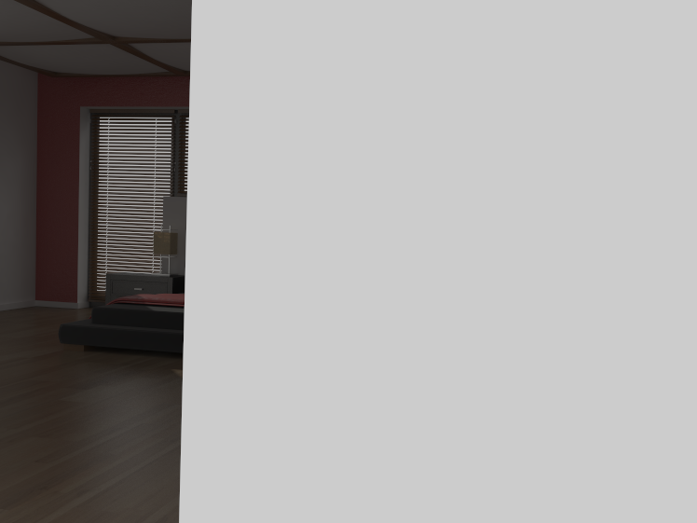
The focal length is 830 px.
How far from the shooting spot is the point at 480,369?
1374 millimetres

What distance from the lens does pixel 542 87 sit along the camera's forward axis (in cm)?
134

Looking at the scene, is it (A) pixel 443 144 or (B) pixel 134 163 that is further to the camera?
(B) pixel 134 163

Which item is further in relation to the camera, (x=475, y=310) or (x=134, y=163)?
(x=134, y=163)

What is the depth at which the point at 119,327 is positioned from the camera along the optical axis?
5.77 m

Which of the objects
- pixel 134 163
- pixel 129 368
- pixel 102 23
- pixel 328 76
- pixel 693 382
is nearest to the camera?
pixel 693 382

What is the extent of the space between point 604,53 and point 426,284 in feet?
1.50

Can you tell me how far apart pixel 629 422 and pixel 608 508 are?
0.48 ft

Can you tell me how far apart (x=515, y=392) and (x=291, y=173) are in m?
0.53

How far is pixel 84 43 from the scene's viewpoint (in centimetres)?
671

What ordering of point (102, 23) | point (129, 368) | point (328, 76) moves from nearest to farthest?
point (328, 76), point (129, 368), point (102, 23)

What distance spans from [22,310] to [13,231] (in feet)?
2.67

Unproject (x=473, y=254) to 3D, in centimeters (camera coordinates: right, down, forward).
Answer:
(21, -1, 137)

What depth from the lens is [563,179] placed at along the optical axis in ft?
4.39

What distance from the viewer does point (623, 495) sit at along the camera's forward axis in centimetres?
133

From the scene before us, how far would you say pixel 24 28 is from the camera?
20.1 ft

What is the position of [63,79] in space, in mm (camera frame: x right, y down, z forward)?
(-2954, -1883, 8569)

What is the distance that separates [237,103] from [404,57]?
0.30 meters

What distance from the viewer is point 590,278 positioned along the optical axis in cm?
133

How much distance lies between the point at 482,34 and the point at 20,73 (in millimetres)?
7978

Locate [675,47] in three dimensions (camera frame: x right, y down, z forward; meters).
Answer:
(0.50, -0.33, 1.30)

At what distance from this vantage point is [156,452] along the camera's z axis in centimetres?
332

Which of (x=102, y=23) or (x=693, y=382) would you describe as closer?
(x=693, y=382)
